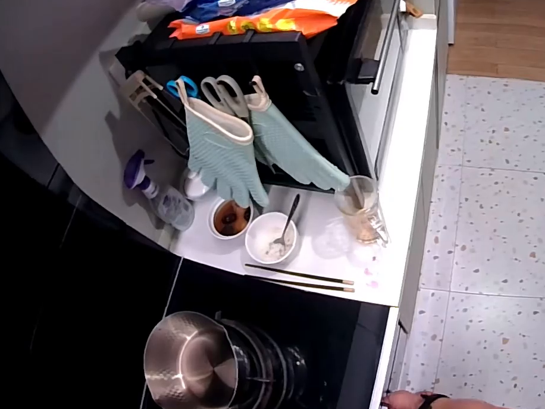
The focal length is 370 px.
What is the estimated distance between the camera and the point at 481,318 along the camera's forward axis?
1.303 meters

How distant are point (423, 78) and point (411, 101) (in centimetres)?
9.1

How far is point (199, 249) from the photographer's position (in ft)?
2.997

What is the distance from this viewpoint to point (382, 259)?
719 millimetres

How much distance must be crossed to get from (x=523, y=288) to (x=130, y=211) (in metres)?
1.474

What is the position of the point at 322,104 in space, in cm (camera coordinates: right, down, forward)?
(6.8, -14.1, 50.1)

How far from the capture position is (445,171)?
162.0cm

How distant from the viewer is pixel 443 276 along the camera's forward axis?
56.30 inches

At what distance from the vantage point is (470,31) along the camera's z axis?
6.662 feet

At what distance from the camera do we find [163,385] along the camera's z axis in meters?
0.644

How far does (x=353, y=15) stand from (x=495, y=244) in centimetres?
128.4

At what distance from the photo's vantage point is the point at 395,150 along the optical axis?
0.817 m

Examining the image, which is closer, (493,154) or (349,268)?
(349,268)

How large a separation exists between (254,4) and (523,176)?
157.3cm

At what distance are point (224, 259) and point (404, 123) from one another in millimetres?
552

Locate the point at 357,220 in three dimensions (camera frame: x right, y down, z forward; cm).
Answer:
(15.7, 3.0, 66.7)

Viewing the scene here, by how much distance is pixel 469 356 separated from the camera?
1261mm

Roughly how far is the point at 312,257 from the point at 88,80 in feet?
1.994

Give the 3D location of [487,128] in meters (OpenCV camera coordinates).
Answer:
(1.097, -0.378, 1.614)
